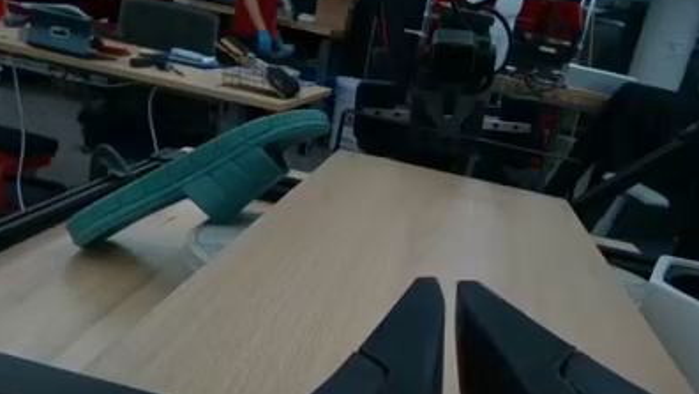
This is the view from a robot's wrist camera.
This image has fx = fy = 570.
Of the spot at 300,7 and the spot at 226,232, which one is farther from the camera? spot at 300,7
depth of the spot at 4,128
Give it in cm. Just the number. 283.9
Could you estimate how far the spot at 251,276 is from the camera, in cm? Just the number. 23.1
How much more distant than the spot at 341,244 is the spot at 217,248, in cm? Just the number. 17.3
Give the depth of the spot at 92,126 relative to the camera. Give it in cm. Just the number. 287.6
